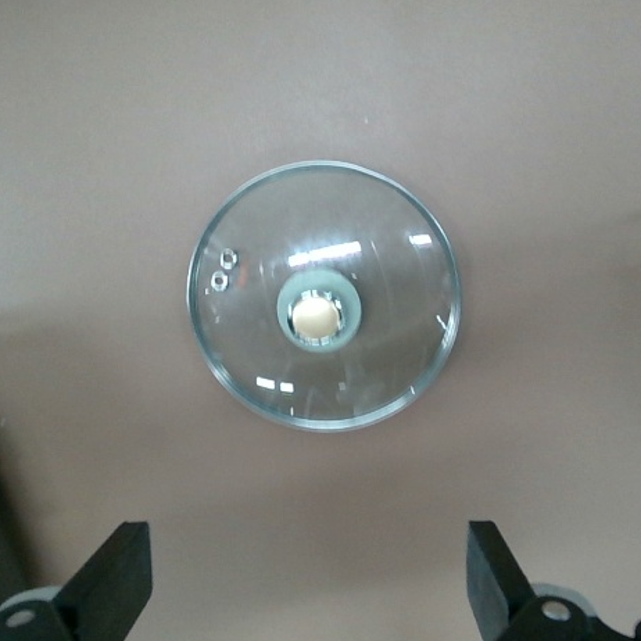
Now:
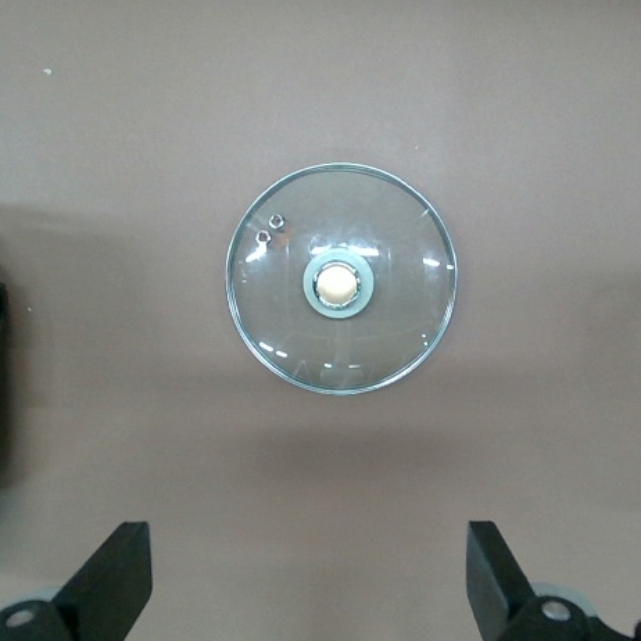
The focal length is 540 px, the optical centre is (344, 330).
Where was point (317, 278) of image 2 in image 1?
[291, 314]
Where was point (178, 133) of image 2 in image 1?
[88, 187]
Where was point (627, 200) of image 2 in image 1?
[640, 107]
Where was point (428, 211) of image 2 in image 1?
[399, 193]
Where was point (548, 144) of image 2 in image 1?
[525, 68]
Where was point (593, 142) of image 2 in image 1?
[580, 47]
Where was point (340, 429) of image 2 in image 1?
[370, 458]
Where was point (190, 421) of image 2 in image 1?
[208, 490]
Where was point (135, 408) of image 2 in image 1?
[146, 492]
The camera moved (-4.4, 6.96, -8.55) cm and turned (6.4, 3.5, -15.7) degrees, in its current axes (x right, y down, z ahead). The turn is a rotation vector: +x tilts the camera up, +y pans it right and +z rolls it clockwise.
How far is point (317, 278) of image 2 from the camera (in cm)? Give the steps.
In image 1: (291, 314)
Lens distortion: small
Without the rotation = (291, 314) rotated by (-6.4, -3.5, 15.7) degrees = (256, 355)
Parallax in y = 355 - 278 = 77 px
Pixels from centre = 355 - 330 = 25 px
Depth = (focal length · move down - pixels from centre · move ahead) / parallax = (540 · 6.96 - 25 · (-8.55)) / 77 = (3758.4 - (-213.75)) / 77 = 3972.15 / 77 = 51.6 cm
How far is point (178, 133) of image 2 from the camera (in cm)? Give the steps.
In image 1: (88, 187)
Lens distortion: small
Without the rotation = (88, 187) rotated by (-6.4, -3.5, 15.7) degrees = (96, 178)
Parallax in x = 96 - 178 = -82 px
Pixels from centre = 96 - 344 = -248 px
Depth = (focal length · move right - pixels from centre · move ahead) / parallax = (540 · (-4.4) - (-248) · (-8.55)) / (-82) = (-2376 - 2120.4) / (-82) = -4496.4 / (-82) = 54.8 cm
